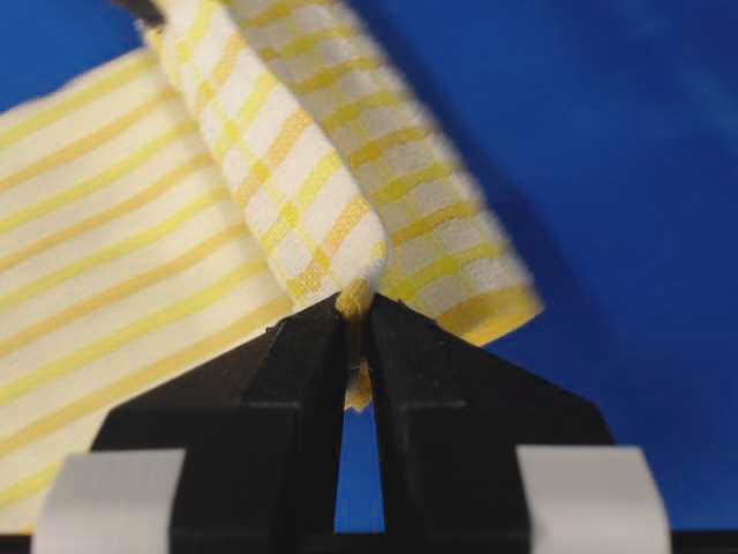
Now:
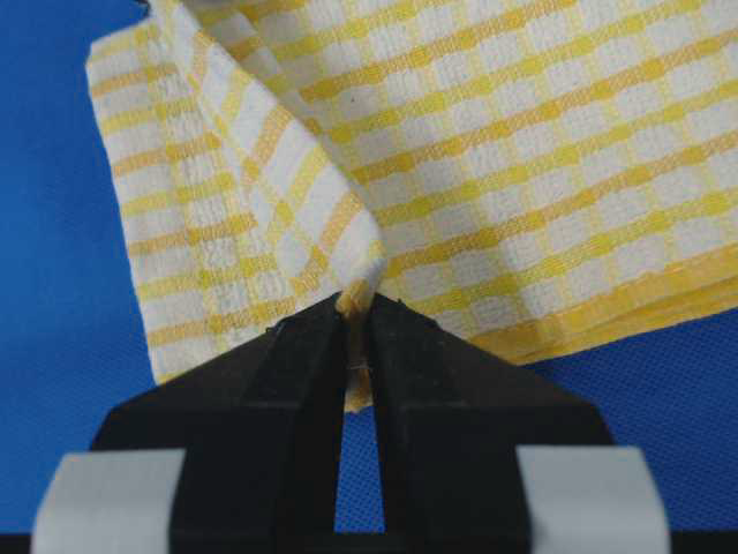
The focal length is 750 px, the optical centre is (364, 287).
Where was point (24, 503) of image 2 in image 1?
out of view
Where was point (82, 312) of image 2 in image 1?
out of view
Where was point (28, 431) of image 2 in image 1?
out of view
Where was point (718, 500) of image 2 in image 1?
out of view
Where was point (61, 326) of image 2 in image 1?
out of view
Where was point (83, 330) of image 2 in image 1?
out of view
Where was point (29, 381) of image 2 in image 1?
out of view
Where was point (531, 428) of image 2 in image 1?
on the gripper
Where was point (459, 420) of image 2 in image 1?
on the gripper
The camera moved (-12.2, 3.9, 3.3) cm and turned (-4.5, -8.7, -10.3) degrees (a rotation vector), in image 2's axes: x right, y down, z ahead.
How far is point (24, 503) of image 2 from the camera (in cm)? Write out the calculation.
Match in image 1: out of view, so can't triangulate
Depth ≈ 21.6 cm
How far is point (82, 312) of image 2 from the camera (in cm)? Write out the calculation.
Match in image 1: out of view, so can't triangulate
Depth ≈ 22.9 cm
